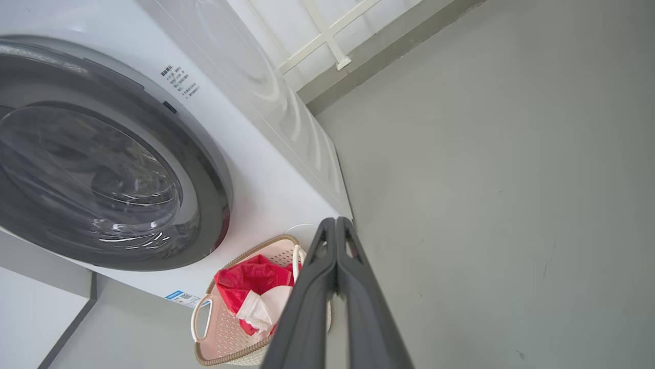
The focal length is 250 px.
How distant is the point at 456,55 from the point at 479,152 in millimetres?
461

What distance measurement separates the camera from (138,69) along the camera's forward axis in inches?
13.42

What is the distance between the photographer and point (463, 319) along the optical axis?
39.4 centimetres

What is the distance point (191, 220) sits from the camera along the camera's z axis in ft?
1.625

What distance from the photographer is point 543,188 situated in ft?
1.455

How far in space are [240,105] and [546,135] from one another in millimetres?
596

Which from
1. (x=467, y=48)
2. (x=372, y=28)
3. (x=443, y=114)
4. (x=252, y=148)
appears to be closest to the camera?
(x=252, y=148)

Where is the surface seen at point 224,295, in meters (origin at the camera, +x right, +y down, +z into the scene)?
(-0.201, 0.226, 0.489)

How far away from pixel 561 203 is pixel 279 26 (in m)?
1.149

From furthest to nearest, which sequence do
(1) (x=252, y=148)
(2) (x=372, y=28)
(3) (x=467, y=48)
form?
(2) (x=372, y=28)
(3) (x=467, y=48)
(1) (x=252, y=148)

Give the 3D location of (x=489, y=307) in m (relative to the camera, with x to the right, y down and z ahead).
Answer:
(0.256, 0.199, 0.384)

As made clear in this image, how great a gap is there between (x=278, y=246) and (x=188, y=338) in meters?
0.489

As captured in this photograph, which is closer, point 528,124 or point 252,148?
point 252,148

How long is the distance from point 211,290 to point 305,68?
101.3 cm

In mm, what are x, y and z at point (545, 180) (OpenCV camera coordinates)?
(403, -2, 449)

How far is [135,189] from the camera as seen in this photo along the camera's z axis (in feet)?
1.706

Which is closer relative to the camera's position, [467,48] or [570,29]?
[570,29]

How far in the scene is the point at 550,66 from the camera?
0.587 m

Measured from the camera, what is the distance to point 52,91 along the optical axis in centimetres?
31.4

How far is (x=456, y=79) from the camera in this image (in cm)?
76.8

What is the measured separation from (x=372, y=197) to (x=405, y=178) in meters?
0.099

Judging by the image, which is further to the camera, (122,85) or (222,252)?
(222,252)

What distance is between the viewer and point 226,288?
0.486 m
